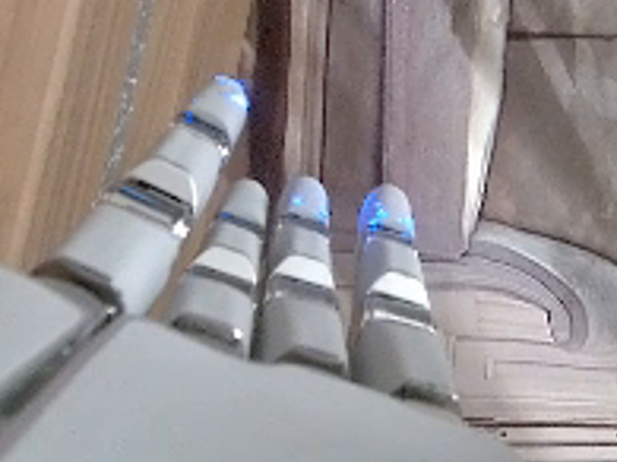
Tell me the distance from the camera to point column 479, row 121. (Unit: centimeters)
60.0 cm

please estimate depth for point column 438, row 181
(Unit: centimeters)
57.3 cm

Assess if point column 14, row 11 is at a larger distance from the camera than point column 276, row 131. True or false?
False

In terms of depth, which comes first from the camera: point column 216, row 1 or point column 64, row 191?
Point column 64, row 191

Camera distance of point column 444, row 172 in centimeters?
57.7 cm

